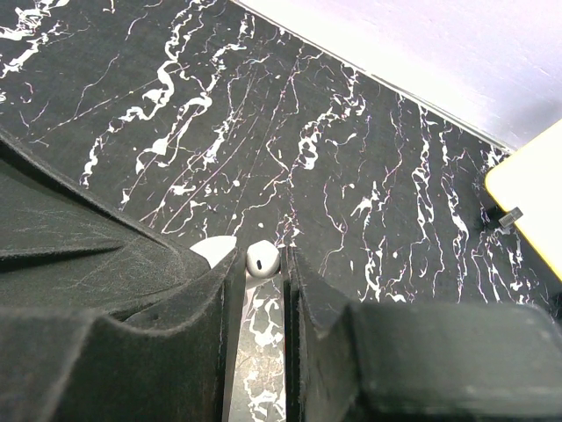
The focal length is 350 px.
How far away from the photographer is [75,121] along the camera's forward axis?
1.013 ft

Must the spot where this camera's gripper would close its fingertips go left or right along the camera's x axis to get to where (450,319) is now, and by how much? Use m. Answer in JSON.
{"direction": "right", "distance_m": 0.024}

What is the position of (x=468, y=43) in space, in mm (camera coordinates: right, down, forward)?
(247, -226, 452)

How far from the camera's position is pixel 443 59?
479 mm

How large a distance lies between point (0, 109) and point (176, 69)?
0.165 meters

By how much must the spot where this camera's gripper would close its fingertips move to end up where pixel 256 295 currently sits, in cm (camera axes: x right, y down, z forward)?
(-1.4, 5.5, 15.6)

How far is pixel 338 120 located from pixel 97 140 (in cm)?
27.2

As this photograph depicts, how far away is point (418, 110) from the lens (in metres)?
0.504

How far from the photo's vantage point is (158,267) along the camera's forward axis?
0.398ft

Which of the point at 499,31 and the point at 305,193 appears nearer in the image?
the point at 305,193

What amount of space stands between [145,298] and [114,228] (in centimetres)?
2.7

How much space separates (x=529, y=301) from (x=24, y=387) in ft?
1.726

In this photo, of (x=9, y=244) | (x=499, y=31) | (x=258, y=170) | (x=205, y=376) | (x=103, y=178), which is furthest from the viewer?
(x=499, y=31)

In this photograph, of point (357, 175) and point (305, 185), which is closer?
point (305, 185)

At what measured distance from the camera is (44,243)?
0.103 meters

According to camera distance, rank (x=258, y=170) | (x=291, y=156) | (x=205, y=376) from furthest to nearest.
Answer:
(x=291, y=156) > (x=258, y=170) > (x=205, y=376)

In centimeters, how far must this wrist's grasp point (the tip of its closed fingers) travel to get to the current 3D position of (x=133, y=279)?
5.4

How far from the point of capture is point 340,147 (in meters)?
0.415

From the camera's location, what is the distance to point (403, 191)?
1.392 feet

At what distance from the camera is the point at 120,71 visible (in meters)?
0.347

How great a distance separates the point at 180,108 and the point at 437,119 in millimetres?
374

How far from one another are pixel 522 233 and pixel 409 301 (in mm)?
199

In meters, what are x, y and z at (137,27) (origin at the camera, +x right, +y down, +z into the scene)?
(-0.159, -0.206, 0.377)

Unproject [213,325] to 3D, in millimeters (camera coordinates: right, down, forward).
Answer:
(-15, 25, 76)

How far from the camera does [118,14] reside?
375mm

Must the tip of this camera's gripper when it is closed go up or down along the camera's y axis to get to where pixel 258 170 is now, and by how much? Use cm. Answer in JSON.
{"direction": "up", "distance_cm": 6.3}

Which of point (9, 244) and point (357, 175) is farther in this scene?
point (357, 175)
